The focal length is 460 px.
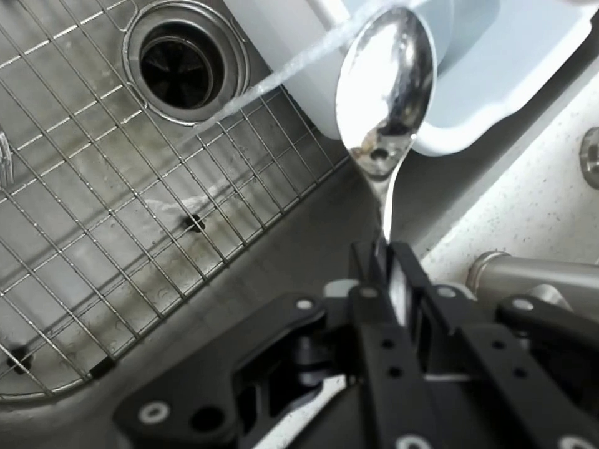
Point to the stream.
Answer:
[279, 75]

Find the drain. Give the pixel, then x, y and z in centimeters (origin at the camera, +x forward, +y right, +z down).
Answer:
(178,69), at (46.1, -12.2, -15.6)

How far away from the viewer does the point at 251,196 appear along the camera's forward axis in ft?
1.588

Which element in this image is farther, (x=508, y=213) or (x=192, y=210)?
(x=192, y=210)

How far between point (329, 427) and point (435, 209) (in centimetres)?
28.2

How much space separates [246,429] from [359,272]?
65 mm

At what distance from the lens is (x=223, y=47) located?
46.9 cm

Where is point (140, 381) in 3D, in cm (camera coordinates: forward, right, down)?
(39.1, -13.6, 13.5)

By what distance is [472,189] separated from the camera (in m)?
0.335

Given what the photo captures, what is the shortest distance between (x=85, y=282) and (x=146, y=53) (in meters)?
0.226

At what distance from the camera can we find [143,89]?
1.432 ft

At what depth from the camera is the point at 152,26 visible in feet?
1.444

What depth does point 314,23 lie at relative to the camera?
354 mm

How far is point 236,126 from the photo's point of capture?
1.556ft

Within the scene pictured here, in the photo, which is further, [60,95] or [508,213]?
[60,95]

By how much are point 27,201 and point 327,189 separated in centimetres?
29.2

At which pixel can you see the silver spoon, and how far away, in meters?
(386,86), 0.153 meters

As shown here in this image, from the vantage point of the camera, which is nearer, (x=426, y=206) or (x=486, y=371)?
(x=486, y=371)

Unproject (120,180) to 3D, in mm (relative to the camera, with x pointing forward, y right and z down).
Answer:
(424, -166, -41)

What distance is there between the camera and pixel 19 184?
1.260 feet
